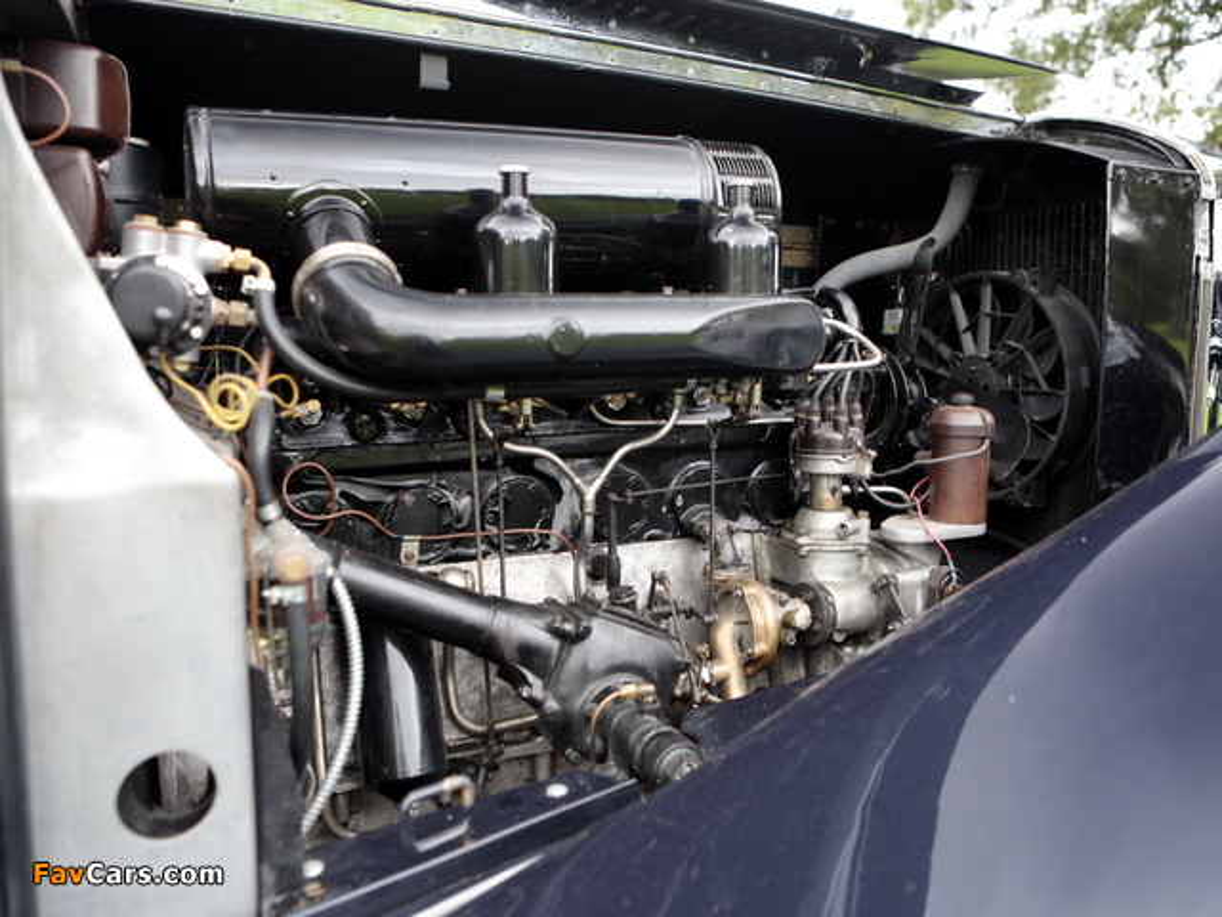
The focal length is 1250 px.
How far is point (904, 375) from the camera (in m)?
1.64
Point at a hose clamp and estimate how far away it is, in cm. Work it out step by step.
Position in the image: (338, 256)
Edges: (293, 279), (388, 255)
Size in pixels = sqrt((388 - 293)^2 + (279 - 255)^2) = 98 px
True size ≈ 8.3 cm
Depth = focal length * true size / size in pixels = 1250 * 8.3 / 98 = 105.9 cm
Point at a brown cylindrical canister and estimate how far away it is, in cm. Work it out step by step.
Position in the image: (961, 472)
Edges: (959, 524), (963, 392)
Size in pixels = sqrt((963 - 959)^2 + (524 - 392)^2) = 132 px
True size ≈ 15.8 cm
Depth = focal length * true size / size in pixels = 1250 * 15.8 / 132 = 149.6 cm
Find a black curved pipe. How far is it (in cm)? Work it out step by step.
Position in the image: (531, 325)
Edges: (294, 302), (821, 352)
Size in pixels = sqrt((821 - 294)^2 + (352 - 302)^2) = 529 px
True size ≈ 45.4 cm
Depth = focal length * true size / size in pixels = 1250 * 45.4 / 529 = 107.3 cm
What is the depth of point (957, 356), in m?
1.63
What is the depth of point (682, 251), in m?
1.32
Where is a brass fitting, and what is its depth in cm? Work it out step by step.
Position in the image: (726, 633)
Edges: (732, 698), (751, 577)
Size in pixels = sqrt((751 - 732)^2 + (698 - 577)^2) = 122 px
True size ≈ 13.2 cm
Depth = focal length * true size / size in pixels = 1250 * 13.2 / 122 = 135.2 cm
